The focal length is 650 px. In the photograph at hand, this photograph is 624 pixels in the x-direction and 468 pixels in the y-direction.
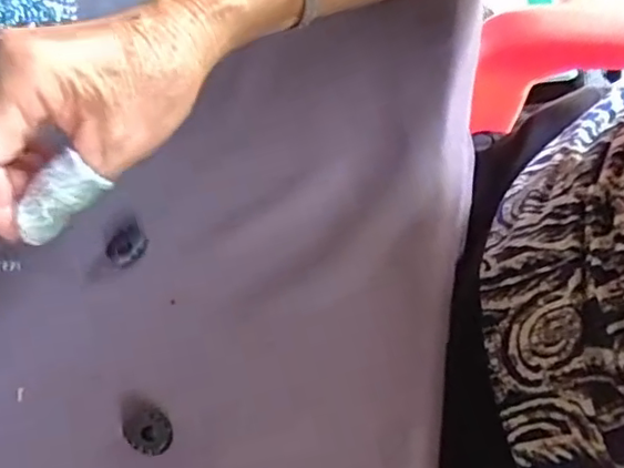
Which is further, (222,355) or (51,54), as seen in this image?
(222,355)

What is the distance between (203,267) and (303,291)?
54 millimetres

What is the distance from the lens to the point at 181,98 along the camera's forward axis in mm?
296

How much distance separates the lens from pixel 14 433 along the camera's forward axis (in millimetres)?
307

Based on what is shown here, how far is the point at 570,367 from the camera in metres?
0.292

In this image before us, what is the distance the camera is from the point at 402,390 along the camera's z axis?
307 mm

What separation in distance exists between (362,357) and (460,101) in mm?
161

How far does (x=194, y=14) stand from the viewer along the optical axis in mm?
298

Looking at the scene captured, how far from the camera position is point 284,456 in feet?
0.973

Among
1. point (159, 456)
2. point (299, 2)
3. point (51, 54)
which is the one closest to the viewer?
point (51, 54)

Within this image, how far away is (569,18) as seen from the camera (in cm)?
41.5

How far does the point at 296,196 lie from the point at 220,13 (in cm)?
10.2

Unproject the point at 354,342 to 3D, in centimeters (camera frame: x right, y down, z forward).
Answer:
(2.0, 5.2, 31.4)

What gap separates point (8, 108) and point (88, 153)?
35 millimetres

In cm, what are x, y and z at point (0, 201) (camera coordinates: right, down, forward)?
(-12.9, -1.4, 27.2)

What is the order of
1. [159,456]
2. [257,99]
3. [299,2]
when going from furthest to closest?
[257,99]
[299,2]
[159,456]

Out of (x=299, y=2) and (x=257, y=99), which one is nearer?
(x=299, y=2)

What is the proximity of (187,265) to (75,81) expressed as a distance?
0.367 feet

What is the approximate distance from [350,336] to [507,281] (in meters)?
0.087

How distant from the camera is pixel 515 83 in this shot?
45.8 cm

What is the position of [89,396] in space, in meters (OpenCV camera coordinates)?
(-0.107, 0.078, 0.315)

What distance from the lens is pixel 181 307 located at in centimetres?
33.0

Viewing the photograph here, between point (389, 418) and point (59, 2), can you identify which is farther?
point (59, 2)
